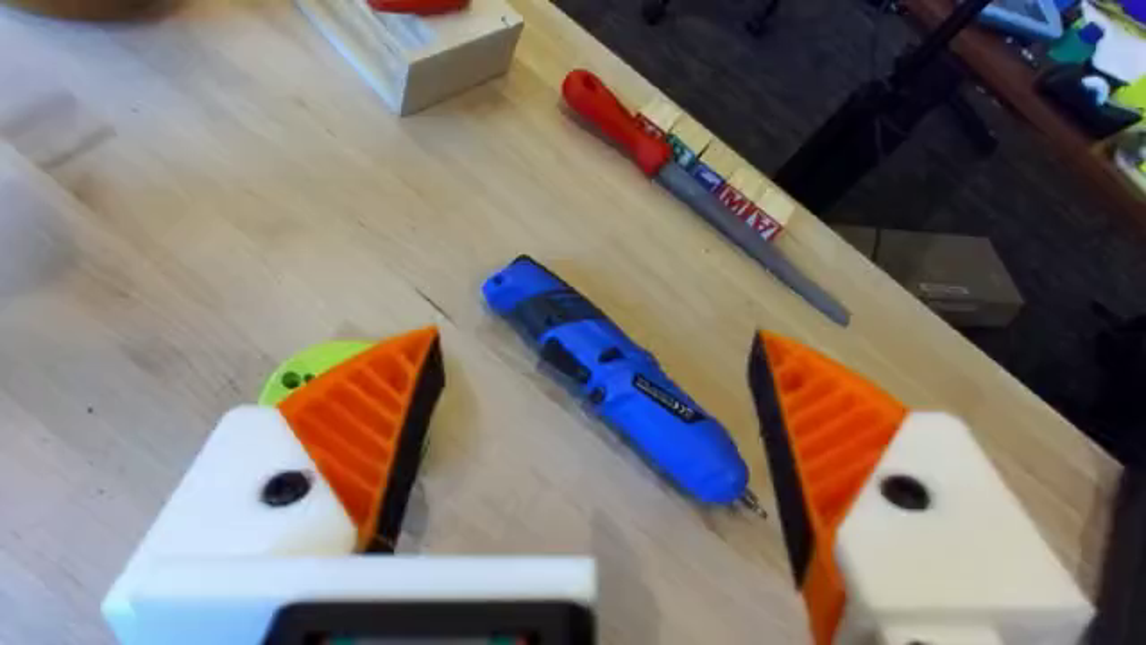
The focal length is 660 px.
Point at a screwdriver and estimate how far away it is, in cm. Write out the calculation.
Position in the image: (618, 380)
Endpoints: (501, 269), (749, 505)
Span in the image = √((749 − 501)² + (505 − 269)²) = 342 px
Real span ≈ 22.6 cm
Distance = focal length × real span / span in the image = 660 × 22.6 / 342 = 43.6 cm
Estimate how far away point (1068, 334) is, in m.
2.27
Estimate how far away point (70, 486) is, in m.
0.31
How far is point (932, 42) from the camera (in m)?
0.61
